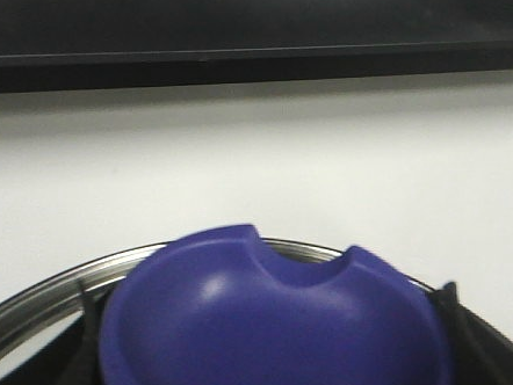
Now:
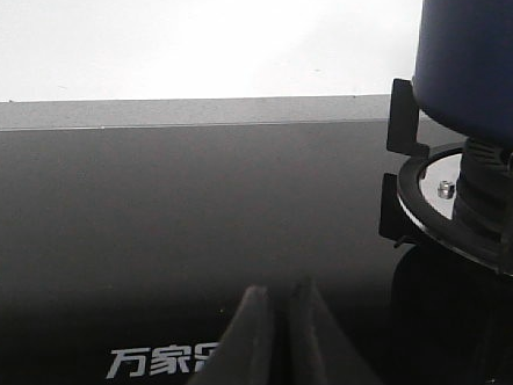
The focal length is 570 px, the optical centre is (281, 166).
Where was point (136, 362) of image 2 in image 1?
out of view
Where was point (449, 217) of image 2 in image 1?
out of view
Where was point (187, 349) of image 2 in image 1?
out of view
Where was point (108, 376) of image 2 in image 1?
out of view
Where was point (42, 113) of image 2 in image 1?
out of view
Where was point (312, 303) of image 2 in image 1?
on the gripper
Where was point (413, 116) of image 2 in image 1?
out of view
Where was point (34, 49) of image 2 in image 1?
out of view
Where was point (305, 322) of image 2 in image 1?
on the gripper
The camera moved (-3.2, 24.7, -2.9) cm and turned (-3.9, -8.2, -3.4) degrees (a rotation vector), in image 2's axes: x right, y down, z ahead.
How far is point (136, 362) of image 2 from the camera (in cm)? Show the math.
Same point in image 1: out of view, so can't triangulate
Depth by eye ≈ 22.1 cm
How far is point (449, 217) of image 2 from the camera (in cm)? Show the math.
Same point in image 1: out of view, so can't triangulate
Depth by eye ≈ 30.5 cm
